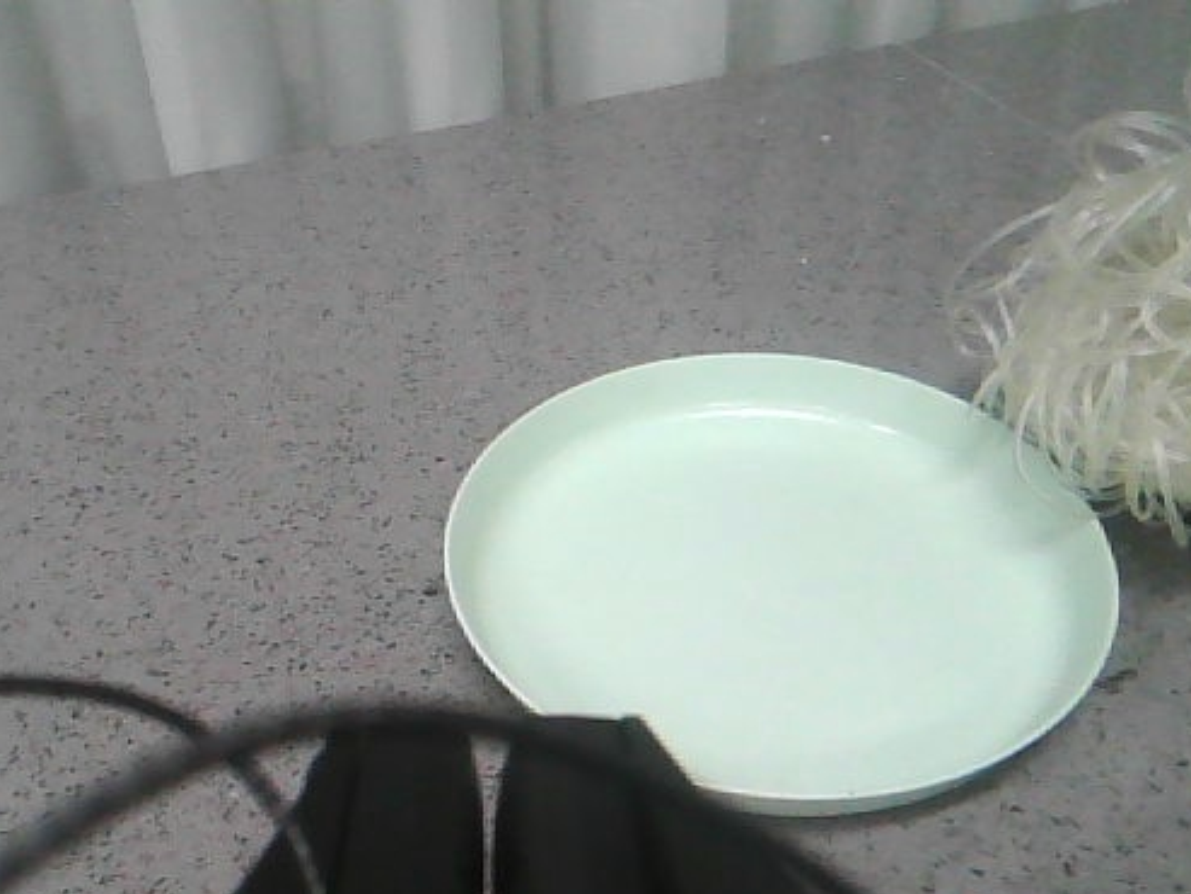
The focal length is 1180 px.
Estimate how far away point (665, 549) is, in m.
0.360
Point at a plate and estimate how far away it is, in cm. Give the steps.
Position in the image: (798, 561)
Edge pixels: (497, 440), (1074, 705)
Apparent span = √((1074 − 497)² + (705 − 440)²) = 635 px
Actual span ≈ 18.0 cm
Depth = focal length × actual span / apparent span = 1180 × 18.0 / 635 = 33.4 cm
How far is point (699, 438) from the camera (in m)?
0.400
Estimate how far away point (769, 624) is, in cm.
33.4
